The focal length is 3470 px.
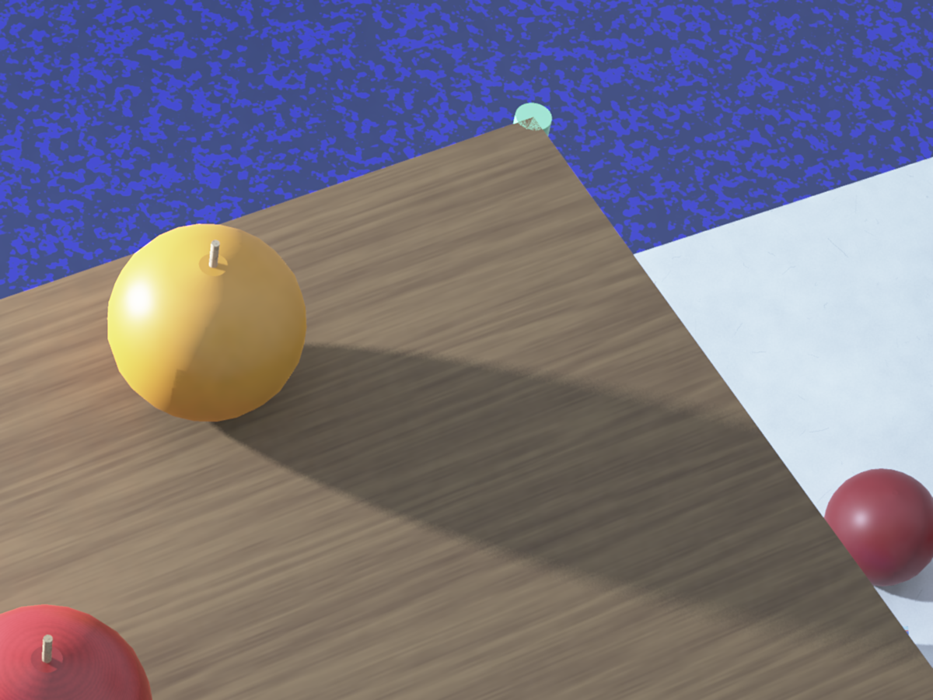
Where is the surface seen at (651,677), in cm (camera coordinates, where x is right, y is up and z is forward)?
(5.5, -9.8, 103.6)

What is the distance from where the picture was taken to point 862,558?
165.5cm

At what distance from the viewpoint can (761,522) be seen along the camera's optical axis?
1077mm

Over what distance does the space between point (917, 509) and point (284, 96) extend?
1477mm

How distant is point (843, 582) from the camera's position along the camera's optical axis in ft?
3.499

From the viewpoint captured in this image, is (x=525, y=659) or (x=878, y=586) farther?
(x=878, y=586)

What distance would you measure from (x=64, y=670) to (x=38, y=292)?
0.186m

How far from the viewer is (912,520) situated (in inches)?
64.99

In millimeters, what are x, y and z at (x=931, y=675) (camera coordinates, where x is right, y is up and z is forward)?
(140, -98, 1049)

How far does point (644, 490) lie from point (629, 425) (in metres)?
0.025

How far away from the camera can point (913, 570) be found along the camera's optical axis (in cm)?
166.2

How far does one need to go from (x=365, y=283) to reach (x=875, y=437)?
26.66 inches

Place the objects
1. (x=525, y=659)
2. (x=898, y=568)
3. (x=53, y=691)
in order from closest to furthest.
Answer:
(x=53, y=691) < (x=525, y=659) < (x=898, y=568)

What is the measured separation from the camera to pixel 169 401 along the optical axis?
3.433 ft

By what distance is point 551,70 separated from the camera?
3.111 m

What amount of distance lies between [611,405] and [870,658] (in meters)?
0.118

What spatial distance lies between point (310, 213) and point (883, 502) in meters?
0.588

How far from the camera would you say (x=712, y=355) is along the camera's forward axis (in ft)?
5.794

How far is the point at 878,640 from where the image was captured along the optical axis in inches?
41.53

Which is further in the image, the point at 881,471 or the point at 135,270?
the point at 881,471

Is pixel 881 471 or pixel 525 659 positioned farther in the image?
pixel 881 471

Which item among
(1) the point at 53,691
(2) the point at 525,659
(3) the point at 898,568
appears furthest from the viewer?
(3) the point at 898,568

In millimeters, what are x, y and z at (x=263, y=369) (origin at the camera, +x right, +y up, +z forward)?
(-61, -6, 1043)
